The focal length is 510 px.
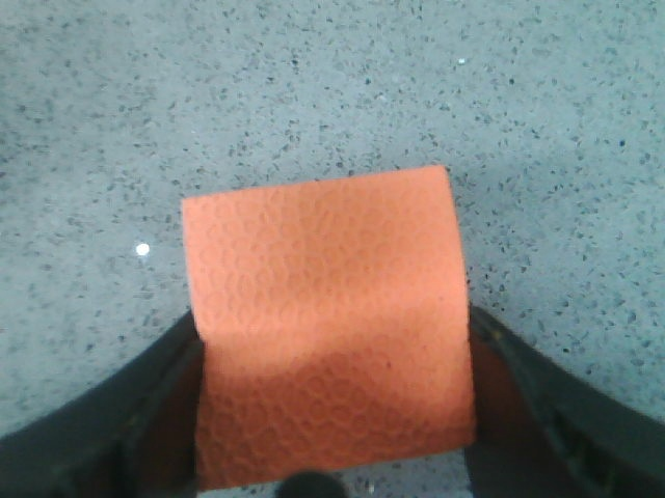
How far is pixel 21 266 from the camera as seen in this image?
0.568 ft

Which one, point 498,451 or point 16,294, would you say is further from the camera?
point 16,294

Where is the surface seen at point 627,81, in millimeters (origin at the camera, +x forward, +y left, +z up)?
(196, -112, 55)

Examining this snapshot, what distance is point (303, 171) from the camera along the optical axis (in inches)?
7.27

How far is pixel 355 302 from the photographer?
10.5 cm

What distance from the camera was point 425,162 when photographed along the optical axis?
186mm

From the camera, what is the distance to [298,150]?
0.187m

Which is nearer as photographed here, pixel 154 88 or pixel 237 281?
pixel 237 281

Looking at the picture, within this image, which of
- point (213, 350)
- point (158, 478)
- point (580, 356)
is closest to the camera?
point (158, 478)

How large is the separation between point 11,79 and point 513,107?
0.190 meters

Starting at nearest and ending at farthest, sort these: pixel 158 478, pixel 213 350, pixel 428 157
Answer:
pixel 158 478, pixel 213 350, pixel 428 157

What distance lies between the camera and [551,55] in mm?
200

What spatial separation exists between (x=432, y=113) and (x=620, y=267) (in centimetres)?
8.4

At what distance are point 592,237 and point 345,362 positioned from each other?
11.7 centimetres

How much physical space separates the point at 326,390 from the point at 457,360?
2.7 centimetres

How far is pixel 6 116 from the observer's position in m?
0.190

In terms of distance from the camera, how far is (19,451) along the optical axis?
0.065 meters

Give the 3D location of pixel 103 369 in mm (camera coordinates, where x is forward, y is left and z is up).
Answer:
(163, 73, -46)

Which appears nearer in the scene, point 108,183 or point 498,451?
point 498,451

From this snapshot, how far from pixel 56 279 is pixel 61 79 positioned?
78 millimetres

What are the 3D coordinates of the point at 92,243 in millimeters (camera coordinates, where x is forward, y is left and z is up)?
(176, 82, -6)

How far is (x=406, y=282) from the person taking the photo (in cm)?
10.7

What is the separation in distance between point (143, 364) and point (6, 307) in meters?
0.109
